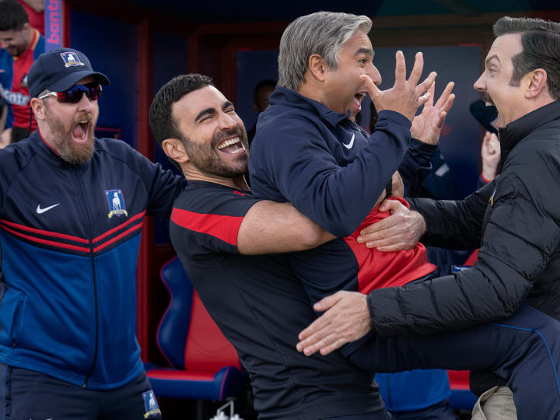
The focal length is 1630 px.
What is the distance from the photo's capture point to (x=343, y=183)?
400 centimetres

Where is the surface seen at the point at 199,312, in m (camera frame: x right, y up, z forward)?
(-0.54, -0.69, 10.92)

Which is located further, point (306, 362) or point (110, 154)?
point (110, 154)

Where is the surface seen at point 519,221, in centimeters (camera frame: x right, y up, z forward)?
(59, -3, 400)

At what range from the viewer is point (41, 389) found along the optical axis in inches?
235

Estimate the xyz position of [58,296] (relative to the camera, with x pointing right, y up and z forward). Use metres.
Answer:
(-0.84, -0.33, 6.21)

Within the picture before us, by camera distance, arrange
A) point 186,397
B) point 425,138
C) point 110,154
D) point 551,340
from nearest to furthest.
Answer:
1. point 551,340
2. point 425,138
3. point 110,154
4. point 186,397

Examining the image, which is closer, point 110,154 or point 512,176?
point 512,176

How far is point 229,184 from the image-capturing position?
513 centimetres

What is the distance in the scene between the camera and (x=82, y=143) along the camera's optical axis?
6432mm

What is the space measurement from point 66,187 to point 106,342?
2.07 ft

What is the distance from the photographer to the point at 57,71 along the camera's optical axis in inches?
255

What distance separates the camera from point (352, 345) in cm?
437

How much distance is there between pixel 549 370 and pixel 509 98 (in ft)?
2.71

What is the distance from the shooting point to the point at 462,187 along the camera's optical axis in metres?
11.6

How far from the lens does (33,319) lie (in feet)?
20.1

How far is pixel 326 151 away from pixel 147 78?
6.59 metres

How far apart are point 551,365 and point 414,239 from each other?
2.41ft

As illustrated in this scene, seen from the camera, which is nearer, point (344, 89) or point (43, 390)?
point (344, 89)

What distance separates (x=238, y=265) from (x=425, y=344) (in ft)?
2.18

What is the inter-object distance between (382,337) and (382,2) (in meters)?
6.56

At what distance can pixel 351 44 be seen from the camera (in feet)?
15.1

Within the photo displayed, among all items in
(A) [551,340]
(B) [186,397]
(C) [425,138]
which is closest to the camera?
(A) [551,340]
